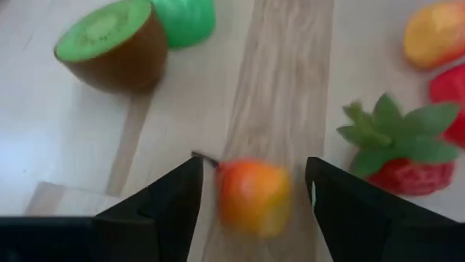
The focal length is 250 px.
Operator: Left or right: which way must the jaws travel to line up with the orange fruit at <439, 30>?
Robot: right
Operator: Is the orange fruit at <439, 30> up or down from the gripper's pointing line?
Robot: up
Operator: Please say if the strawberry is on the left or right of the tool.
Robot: right
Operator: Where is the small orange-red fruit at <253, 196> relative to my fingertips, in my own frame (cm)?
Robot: 0.2 left, 0.7 down, 1.3 back
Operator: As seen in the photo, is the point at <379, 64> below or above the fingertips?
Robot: above
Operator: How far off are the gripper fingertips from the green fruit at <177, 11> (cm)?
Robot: 8.8
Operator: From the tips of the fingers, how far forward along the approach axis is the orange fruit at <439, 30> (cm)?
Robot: 2.3
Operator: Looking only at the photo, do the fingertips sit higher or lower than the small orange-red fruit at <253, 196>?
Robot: higher
